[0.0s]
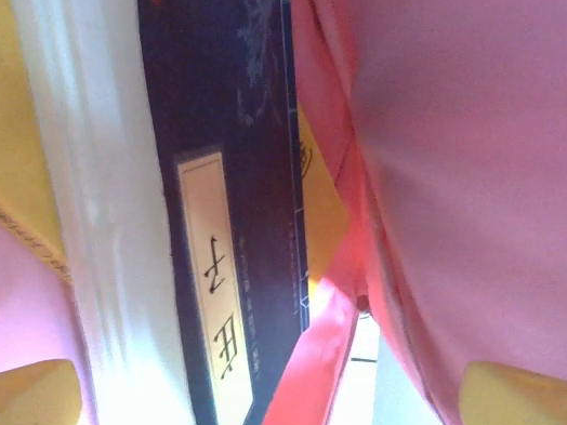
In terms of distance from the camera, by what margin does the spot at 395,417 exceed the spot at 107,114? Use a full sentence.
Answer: The depth of the spot at 395,417 exceeds that of the spot at 107,114 by 15.8 inches.
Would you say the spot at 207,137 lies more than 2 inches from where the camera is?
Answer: yes
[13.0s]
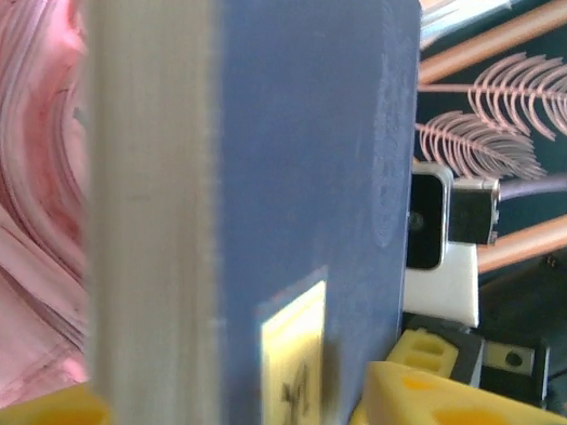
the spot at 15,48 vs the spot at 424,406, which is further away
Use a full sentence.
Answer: Of the spot at 15,48 and the spot at 424,406, the one sitting further away is the spot at 15,48.
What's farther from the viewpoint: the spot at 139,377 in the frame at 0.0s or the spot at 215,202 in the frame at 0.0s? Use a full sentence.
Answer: Comparing how far the spot at 139,377 in the frame at 0.0s and the spot at 215,202 in the frame at 0.0s are from the camera, the farther is the spot at 215,202 in the frame at 0.0s.
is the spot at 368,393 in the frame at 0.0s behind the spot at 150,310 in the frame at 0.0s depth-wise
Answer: yes
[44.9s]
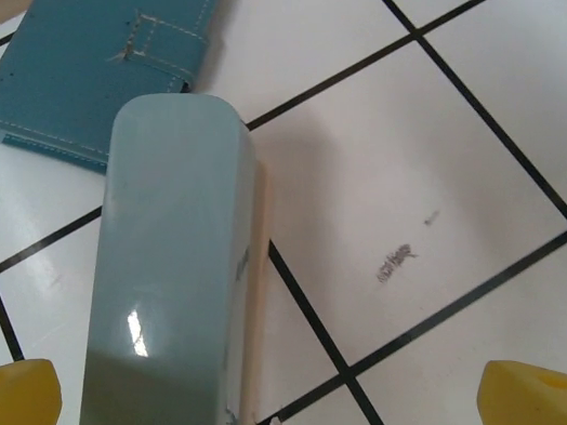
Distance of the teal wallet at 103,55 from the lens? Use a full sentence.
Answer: In this image, the depth of the teal wallet at 103,55 is roughly 6.6 inches.
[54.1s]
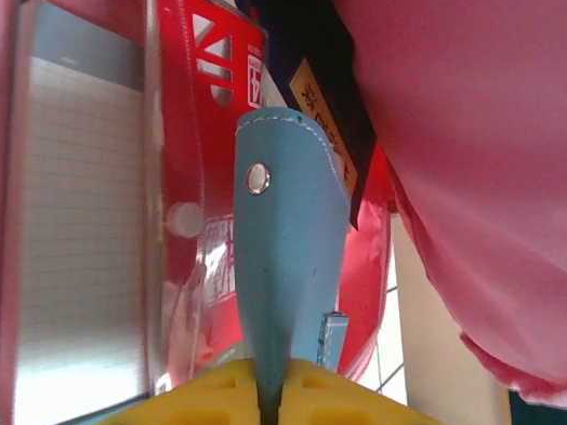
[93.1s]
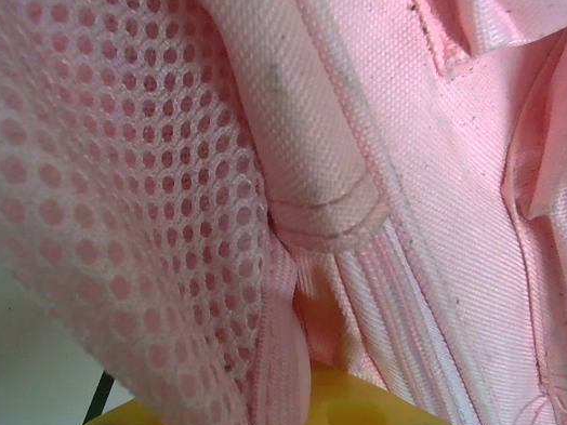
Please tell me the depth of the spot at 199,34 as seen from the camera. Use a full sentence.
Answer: Looking through the camera, the spot at 199,34 is about 3.0 inches away.
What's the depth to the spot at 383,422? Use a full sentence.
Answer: Measured from the camera, the spot at 383,422 is 2.6 inches away.
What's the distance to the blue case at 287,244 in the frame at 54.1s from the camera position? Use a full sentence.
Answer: As far as I can tell, the blue case at 287,244 in the frame at 54.1s is 3.5 inches from the camera.
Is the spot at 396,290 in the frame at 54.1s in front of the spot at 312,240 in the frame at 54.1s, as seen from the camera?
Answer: no
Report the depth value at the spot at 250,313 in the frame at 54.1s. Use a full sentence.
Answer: The depth of the spot at 250,313 in the frame at 54.1s is 3.5 inches.
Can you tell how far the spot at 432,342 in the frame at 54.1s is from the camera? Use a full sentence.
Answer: Measured from the camera, the spot at 432,342 in the frame at 54.1s is 23.7 inches away.
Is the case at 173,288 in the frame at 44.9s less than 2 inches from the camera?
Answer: no
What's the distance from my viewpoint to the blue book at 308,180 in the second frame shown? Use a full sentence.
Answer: The picture puts the blue book at 308,180 in the second frame shown at a depth of 3.0 inches.
